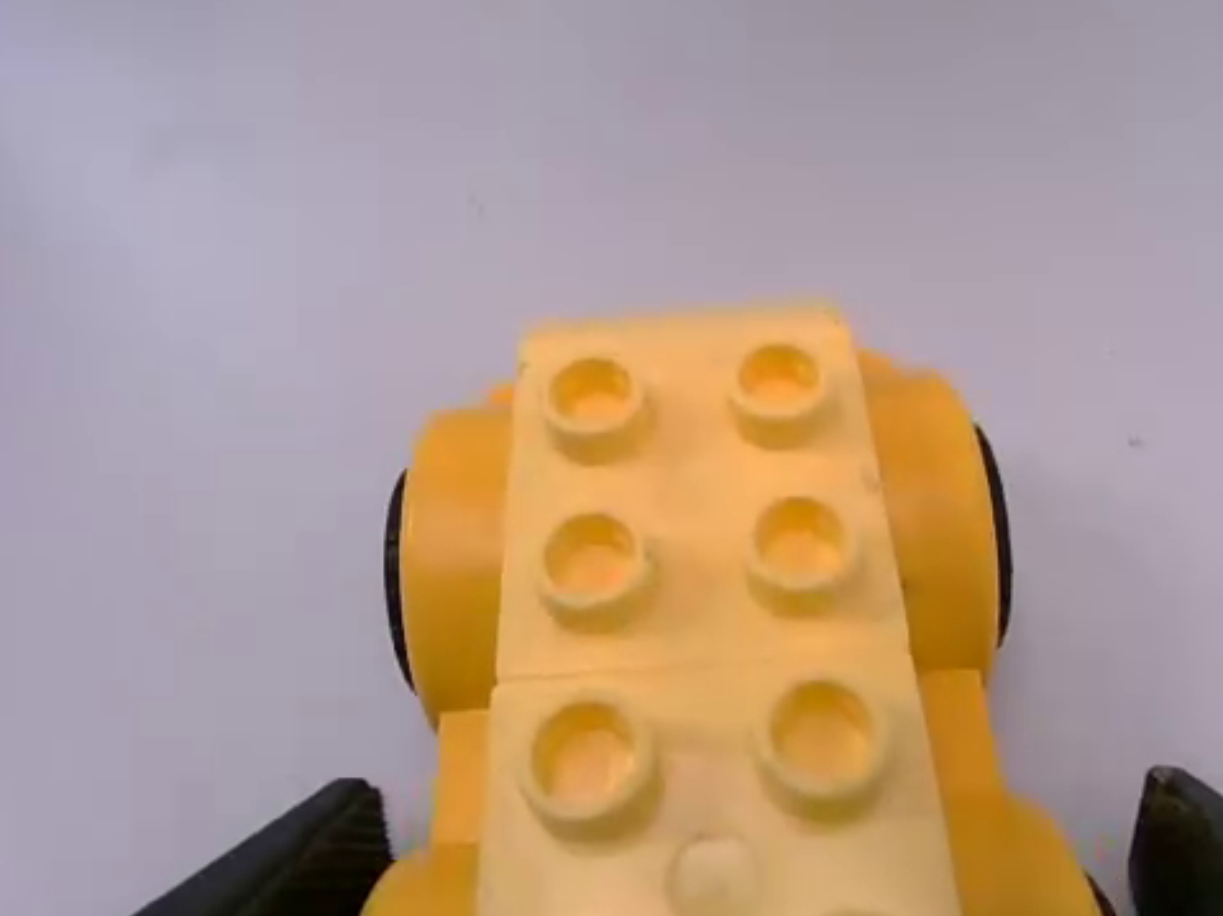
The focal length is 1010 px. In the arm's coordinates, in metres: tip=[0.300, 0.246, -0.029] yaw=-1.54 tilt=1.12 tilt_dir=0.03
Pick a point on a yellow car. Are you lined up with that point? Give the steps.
Yellow car: at (699, 607)
Going straight down, the gripper lands at: (757, 830)
Gap right in the image ≈ -0.004 m
Gap up in the image ≈ 0.006 m
Image right, in the arm's axes = (cos(yaw), sin(yaw)) = (cos(-1.54), sin(-1.54)) = (0.031, -1.000)
Image up, in the arm's axes = (-sin(yaw), cos(yaw)) = (1.000, 0.031)
Move = gap right × image right + gap up × image up = -0.004 × (0.031, -1.000) + 0.006 × (1.000, 0.031) = (0.006, 0.004) m
Target = tip + move = (0.300, 0.246) + (0.006, 0.004) = (0.306, 0.250) m
Distance to move = √(0.006² + 0.004²) = 0.007 m
Lined up (within 0.02 m)? 0.007 < 0.02, so yes
